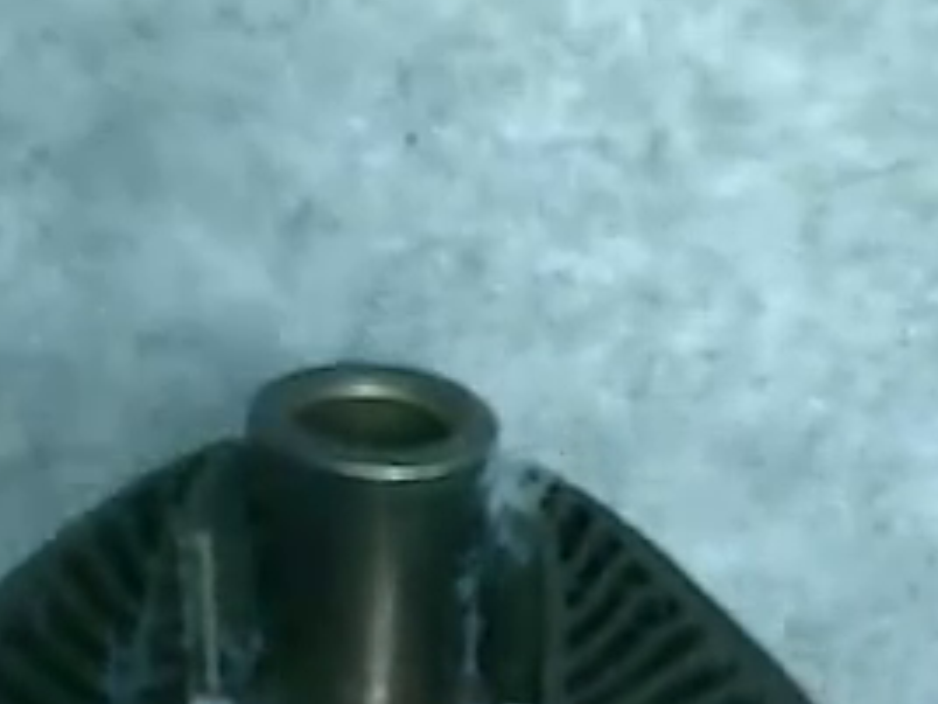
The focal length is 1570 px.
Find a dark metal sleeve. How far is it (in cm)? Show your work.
Pixel: (365, 457)
Edge pixels: (261, 618), (473, 637)
Size in the image = √((473 - 261)² + (637 - 618)²) = 213 px
True size ≈ 1.6 cm
Distance from the camera = focal length · true size / size in the image = 1570 · 1.6 / 213 = 11.8 cm
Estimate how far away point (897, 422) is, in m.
0.13
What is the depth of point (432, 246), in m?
0.13
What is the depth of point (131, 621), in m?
0.10
